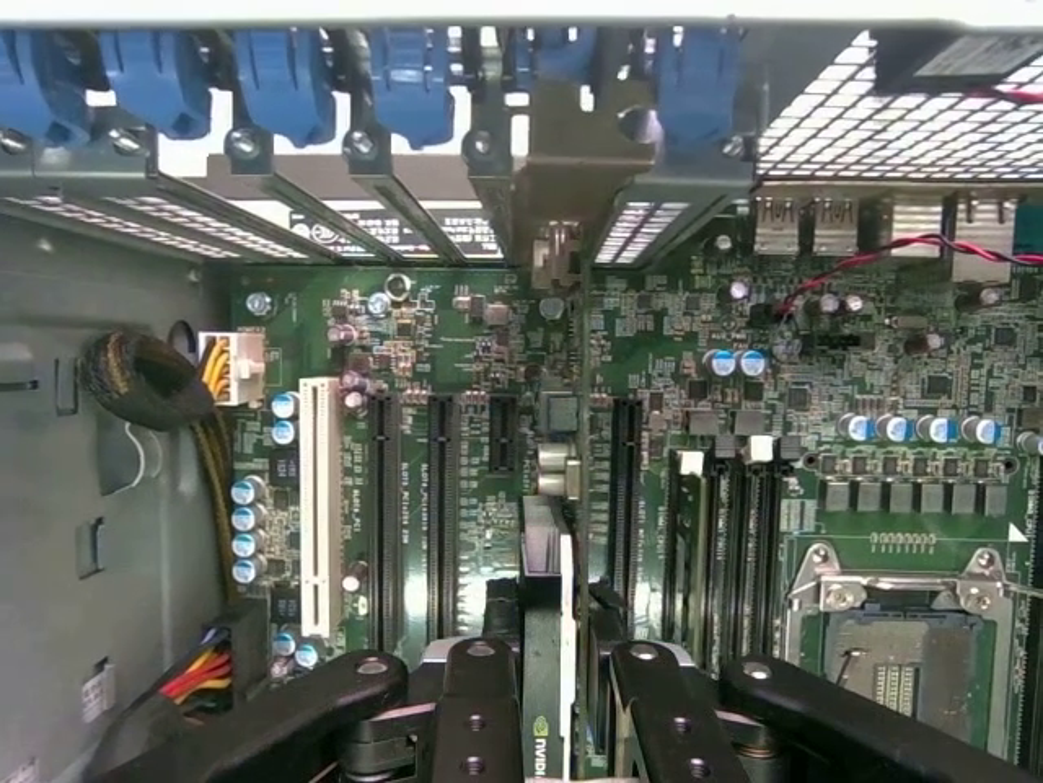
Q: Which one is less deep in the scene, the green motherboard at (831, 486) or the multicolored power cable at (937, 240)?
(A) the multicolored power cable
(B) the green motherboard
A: (A)
